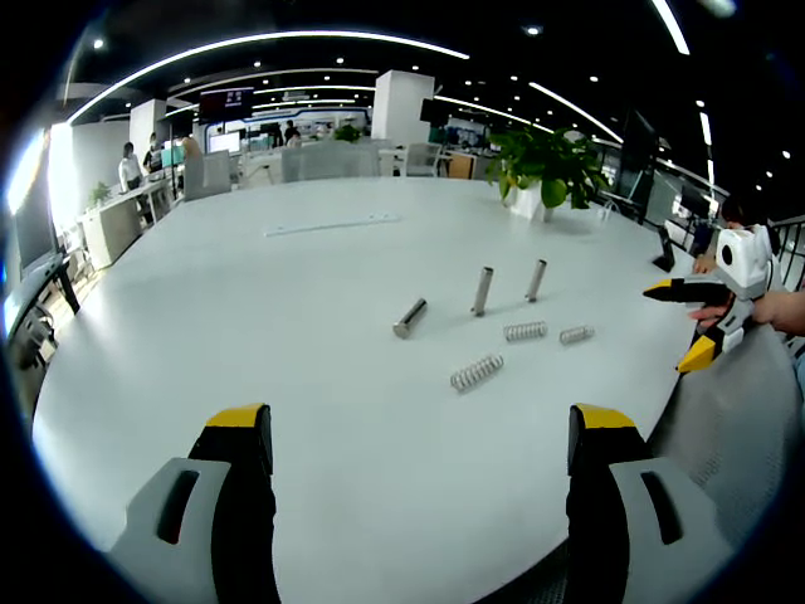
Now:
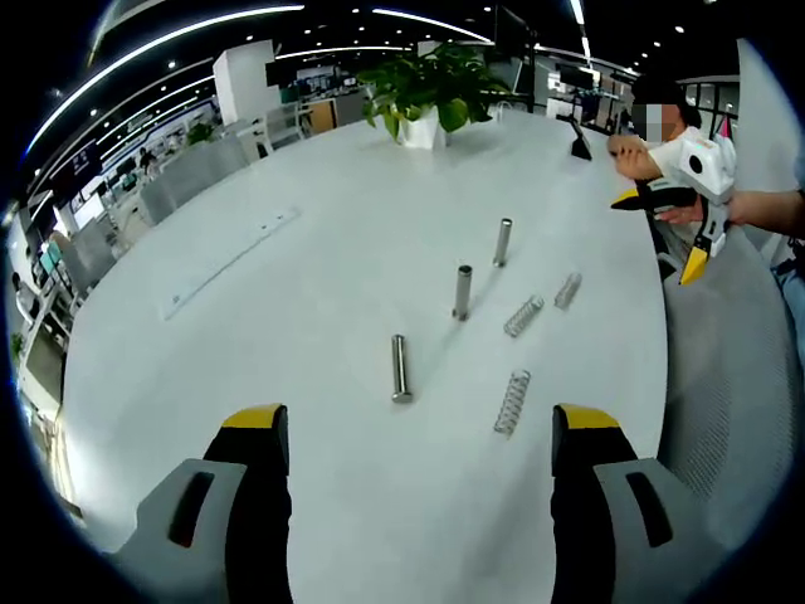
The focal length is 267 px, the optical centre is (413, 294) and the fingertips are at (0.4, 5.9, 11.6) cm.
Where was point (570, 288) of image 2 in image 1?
[578, 334]
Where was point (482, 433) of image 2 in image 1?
[442, 380]
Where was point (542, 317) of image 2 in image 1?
[542, 342]
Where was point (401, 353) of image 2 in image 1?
[418, 309]
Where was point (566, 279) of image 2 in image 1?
[578, 326]
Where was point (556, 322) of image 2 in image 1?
[552, 350]
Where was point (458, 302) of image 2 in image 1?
[477, 300]
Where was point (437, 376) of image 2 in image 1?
[436, 334]
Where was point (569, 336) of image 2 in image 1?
[558, 363]
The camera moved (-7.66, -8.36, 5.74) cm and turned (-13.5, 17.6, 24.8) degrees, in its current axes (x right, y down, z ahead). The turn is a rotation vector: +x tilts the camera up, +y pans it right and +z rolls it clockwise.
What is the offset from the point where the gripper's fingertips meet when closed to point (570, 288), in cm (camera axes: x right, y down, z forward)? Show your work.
In image 1: (578, 334)
Lens distortion: large, but it mostly cancels out here
Without the rotation = (578, 334) rotated by (13.5, -17.6, -24.8) degrees = (473, 222)
Parallax in x = 473 - 570 = -97 px
Pixels from centre = 473 - 413 = 60 px
Depth = (focal length × move right - pixels from centre × move ahead) / parallax = (267 × (-7.66) - 60 × 5.74) / (-97) = (-2045.22 - 344.4) / (-97) = -2389.62 / (-97) = 24.6 cm
Right of the camera ≈ 16.5 cm
Down from the camera ≈ -0.6 cm
Offset = (right, down, depth) - fingertips = (16.5, -0.6, 24.6) - (0.4, 5.9, 11.6) = (16.1, -6.5, 13.0) cm
Would closing now pinch that exact spot? no
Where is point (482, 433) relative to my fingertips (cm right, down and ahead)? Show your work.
In image 1: (442, 380)
Lens distortion: too large to triangulate
Estimated depth ≈ 17.5 cm
Right of the camera ≈ 5.2 cm
Down from the camera ≈ 10.4 cm
Offset = (right, down, depth) - fingertips = (5.2, 10.4, 17.5) - (0.4, 5.9, 11.6) = (4.8, 4.5, 5.9) cm
Would closing now pinch that exact spot? no
